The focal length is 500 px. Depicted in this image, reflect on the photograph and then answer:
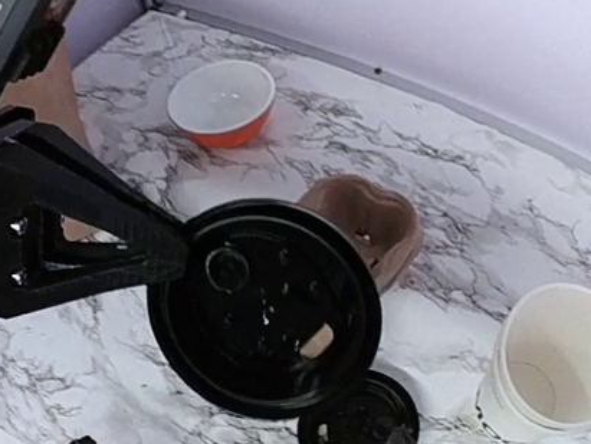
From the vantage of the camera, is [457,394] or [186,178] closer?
[457,394]

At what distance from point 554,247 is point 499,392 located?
217mm

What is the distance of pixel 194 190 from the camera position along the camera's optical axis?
1.681 ft

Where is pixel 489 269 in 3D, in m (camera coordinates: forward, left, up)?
(0.425, -0.176, -0.043)

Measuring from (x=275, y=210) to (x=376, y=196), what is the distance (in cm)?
25.5

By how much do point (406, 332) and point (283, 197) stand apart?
0.182 meters

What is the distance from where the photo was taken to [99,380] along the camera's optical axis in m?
0.400

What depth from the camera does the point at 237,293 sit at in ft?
0.625

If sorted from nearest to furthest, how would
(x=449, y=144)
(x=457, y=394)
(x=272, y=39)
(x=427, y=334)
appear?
(x=457, y=394), (x=427, y=334), (x=449, y=144), (x=272, y=39)

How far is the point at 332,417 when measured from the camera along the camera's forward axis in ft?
1.181

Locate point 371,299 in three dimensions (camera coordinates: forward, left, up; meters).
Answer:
(0.172, -0.027, -0.027)

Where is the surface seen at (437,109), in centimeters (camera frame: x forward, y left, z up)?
(54.4, -16.4, 12.6)

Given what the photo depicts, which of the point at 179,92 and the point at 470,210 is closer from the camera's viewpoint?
the point at 470,210

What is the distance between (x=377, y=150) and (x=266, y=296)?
35.7 cm

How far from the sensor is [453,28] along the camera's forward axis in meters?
0.503

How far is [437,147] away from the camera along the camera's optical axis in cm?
51.2

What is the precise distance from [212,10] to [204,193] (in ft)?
1.256

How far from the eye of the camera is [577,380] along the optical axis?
0.288 metres

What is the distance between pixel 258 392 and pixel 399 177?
34.1 centimetres

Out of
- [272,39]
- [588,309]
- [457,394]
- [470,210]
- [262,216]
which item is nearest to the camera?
[262,216]

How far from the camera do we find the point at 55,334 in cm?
43.0

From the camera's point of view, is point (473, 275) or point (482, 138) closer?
point (473, 275)

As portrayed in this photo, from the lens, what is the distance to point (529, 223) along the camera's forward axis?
17.58 inches
